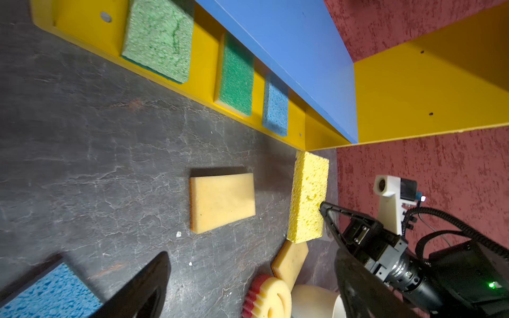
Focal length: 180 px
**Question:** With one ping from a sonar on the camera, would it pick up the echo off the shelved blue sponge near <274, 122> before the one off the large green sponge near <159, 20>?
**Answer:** No

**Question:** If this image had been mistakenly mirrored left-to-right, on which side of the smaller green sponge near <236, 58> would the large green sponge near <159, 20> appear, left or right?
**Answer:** Right

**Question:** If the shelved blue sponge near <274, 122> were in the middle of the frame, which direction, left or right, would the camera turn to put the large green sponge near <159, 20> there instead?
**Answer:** Left

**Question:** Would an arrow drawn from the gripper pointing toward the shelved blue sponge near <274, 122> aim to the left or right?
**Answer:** Right

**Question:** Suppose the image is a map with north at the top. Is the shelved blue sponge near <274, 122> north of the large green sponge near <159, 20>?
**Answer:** No

